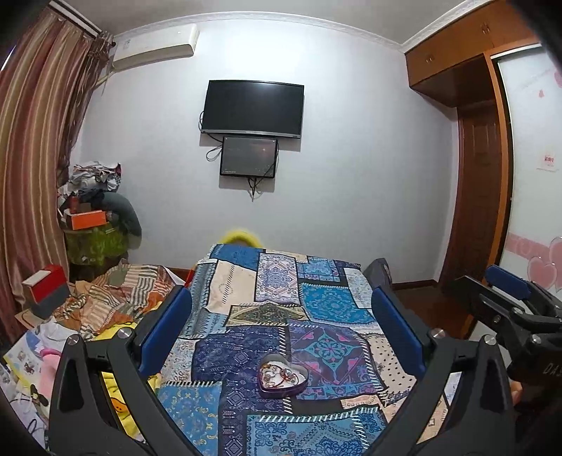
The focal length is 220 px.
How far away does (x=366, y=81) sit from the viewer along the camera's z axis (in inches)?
58.69

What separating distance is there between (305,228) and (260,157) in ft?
2.151

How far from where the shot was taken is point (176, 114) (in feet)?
4.631

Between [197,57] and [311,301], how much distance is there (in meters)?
1.983

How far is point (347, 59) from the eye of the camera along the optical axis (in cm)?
142.8

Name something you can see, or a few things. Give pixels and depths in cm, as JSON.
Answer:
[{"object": "patchwork bedspread", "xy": [316, 305], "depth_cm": 75.9}, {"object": "heart-shaped tin", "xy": [283, 378], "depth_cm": 34.2}]

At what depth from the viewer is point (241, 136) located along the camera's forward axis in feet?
4.749

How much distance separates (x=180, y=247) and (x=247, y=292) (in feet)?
3.674

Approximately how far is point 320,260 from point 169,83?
1.806 meters

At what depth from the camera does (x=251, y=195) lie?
1.617 metres

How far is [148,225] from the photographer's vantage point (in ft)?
5.139

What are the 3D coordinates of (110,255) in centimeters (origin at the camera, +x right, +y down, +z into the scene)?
(-129.8, 22.4, 123.8)

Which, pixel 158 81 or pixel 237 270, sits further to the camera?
pixel 158 81

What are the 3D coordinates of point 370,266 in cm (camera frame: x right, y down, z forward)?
(77.8, 35.5, 176.1)

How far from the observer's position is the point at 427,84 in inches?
52.07

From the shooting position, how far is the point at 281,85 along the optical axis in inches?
54.50

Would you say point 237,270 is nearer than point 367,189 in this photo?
Yes

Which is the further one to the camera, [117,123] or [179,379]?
[117,123]
